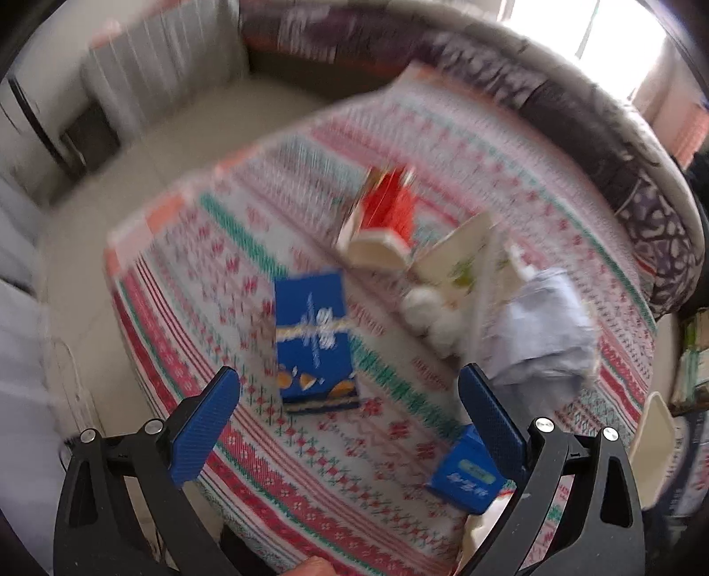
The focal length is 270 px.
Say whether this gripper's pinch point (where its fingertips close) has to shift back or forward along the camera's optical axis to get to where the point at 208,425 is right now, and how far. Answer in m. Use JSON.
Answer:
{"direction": "back", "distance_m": 0.051}

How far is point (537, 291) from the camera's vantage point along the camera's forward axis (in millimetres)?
151

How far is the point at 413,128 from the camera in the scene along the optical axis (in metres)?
0.315

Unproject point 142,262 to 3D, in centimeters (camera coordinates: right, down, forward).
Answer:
(-22.5, -3.3, 23.4)

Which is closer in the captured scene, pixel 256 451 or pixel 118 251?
pixel 256 451

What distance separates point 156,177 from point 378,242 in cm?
85.5

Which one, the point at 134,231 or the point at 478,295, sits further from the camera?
the point at 134,231

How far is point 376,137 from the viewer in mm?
307

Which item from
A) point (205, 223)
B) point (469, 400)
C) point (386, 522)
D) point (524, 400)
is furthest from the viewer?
point (205, 223)

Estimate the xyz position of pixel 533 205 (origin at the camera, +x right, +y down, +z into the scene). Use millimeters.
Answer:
(231, -110, 272)

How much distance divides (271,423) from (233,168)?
27.5cm

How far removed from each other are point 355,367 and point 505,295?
129 millimetres

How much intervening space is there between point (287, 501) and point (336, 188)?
0.958 ft

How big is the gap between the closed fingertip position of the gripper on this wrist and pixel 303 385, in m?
0.066

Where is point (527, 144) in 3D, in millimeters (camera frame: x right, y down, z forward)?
(294, -246, 329)

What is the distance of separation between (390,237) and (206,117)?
1.038 metres

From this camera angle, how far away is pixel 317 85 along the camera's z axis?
0.718 m

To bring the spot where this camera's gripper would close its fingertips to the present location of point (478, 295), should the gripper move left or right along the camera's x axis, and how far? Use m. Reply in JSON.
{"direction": "right", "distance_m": 0.084}

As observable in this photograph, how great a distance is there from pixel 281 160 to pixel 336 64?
22.88 inches

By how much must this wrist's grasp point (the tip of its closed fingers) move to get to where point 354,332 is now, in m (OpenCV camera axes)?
(0.004, -0.004, 0.085)

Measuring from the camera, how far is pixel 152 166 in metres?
0.677

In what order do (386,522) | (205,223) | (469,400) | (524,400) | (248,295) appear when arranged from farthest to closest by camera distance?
(205,223), (248,295), (386,522), (524,400), (469,400)

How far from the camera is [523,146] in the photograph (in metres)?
0.322

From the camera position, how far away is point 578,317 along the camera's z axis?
0.398 ft

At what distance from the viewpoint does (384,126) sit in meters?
0.316

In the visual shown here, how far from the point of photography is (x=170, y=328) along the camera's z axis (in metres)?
0.208
